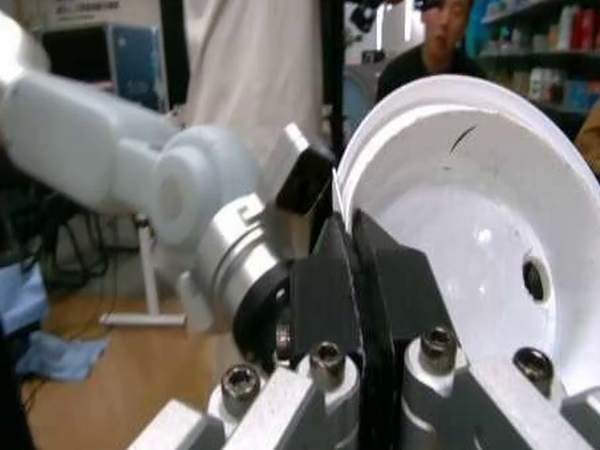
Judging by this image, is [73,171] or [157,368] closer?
[73,171]

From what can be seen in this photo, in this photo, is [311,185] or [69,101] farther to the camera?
[69,101]

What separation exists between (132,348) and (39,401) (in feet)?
1.556

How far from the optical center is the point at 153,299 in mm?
2552

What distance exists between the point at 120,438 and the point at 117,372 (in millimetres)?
438

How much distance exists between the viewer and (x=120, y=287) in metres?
2.952

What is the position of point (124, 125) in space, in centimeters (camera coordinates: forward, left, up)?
(34.8, 14.2, 6.0)

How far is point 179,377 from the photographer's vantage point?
6.920 feet

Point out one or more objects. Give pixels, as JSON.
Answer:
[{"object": "round lid", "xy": [487, 221]}]

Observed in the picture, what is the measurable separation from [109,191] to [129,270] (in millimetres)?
3038

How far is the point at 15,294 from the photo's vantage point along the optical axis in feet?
7.059

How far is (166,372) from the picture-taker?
215.7 centimetres

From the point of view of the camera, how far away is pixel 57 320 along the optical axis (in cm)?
262.5

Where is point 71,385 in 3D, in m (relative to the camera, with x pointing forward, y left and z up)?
(2.097, 1.131, -0.596)

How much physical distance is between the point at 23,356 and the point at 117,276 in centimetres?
95.9

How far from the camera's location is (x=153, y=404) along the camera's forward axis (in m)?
1.949

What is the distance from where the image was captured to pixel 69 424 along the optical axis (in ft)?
6.130
